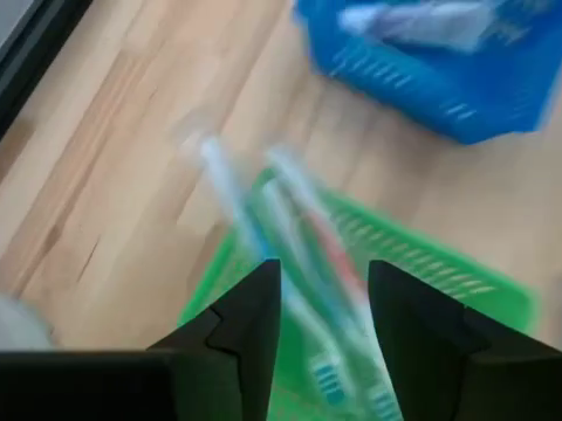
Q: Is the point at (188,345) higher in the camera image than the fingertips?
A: no
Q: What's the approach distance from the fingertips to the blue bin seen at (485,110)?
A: approx. 12.3 cm
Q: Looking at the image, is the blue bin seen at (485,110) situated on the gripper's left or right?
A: right
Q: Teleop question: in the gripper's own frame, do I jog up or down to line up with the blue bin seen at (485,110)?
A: up
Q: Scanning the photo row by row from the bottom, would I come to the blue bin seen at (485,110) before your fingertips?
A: no
